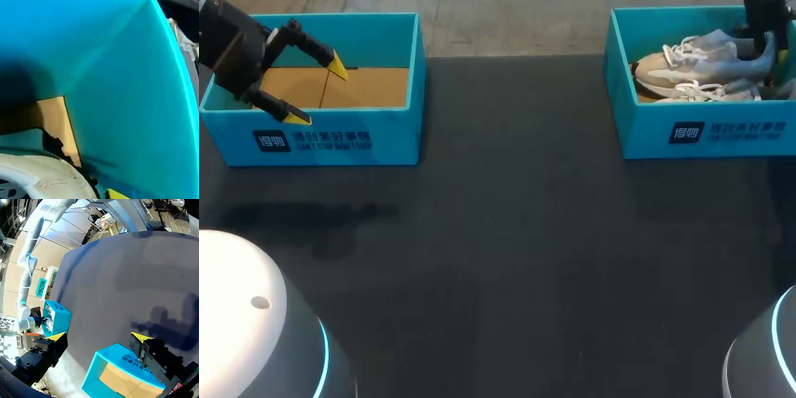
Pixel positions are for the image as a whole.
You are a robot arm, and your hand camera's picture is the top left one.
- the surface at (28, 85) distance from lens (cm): 12
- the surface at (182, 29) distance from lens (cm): 98
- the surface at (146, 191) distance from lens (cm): 10
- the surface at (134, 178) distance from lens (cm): 10
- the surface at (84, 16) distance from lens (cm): 7
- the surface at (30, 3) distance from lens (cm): 5
